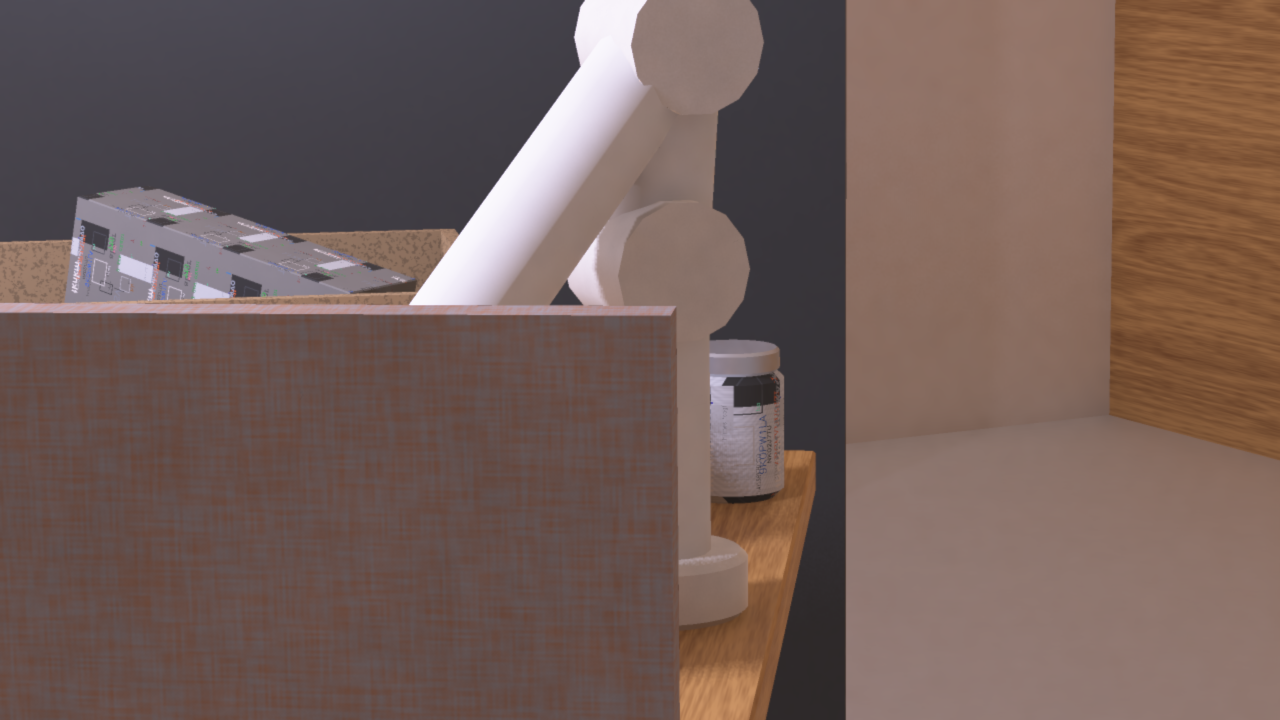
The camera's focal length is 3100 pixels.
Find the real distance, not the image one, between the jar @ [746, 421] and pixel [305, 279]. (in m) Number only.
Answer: 0.35
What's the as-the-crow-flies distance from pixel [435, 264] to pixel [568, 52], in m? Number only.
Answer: 0.45
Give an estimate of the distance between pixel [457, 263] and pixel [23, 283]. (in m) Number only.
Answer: 0.53
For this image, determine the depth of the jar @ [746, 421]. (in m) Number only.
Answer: 1.99
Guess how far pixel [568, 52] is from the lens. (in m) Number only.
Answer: 2.45
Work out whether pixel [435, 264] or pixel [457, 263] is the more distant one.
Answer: pixel [435, 264]
